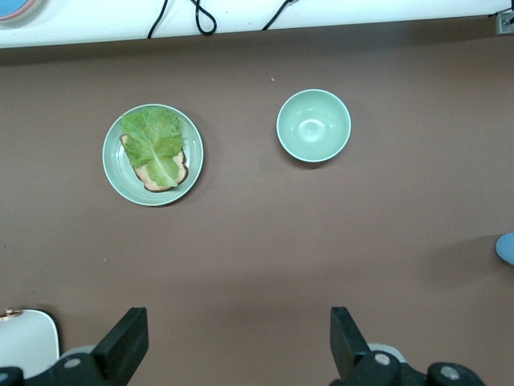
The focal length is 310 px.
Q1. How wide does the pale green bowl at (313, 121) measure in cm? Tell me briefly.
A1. 13.5 centimetres

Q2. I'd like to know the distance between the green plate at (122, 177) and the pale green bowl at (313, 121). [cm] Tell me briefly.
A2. 39.3 centimetres or so.

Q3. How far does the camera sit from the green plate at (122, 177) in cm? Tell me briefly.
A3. 61.5 centimetres.

